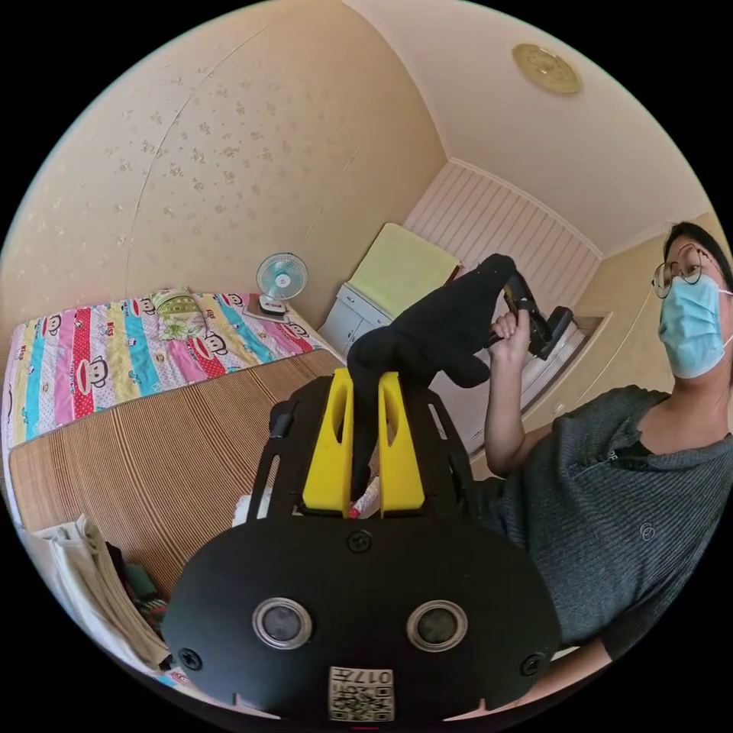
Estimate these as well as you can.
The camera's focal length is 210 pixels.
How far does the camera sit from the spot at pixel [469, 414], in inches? 112.2 inches
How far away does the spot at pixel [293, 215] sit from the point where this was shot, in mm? 1468 millimetres
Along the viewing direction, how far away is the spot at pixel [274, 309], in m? 1.688 metres
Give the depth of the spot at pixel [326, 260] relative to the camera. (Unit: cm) 217.6 centimetres
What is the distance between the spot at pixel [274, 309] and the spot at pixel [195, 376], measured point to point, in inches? 39.5 inches
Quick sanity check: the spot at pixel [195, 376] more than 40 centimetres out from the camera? yes
